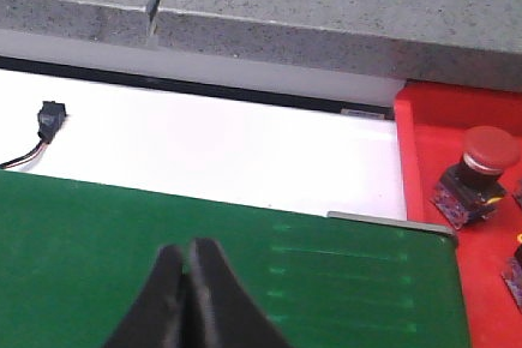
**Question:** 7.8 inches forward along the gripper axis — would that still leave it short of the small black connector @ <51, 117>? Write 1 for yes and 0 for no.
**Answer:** 1

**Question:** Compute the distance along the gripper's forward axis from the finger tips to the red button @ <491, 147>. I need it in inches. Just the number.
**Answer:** 10.9

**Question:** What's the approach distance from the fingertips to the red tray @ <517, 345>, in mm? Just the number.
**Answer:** 215

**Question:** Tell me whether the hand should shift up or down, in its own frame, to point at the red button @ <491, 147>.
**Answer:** down

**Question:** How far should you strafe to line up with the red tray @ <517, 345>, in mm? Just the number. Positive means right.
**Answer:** +212

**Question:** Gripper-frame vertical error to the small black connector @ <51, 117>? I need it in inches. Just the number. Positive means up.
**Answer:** -3.9

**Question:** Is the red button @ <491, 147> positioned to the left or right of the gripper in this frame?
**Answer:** right

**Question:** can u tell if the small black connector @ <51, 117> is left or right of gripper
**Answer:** left

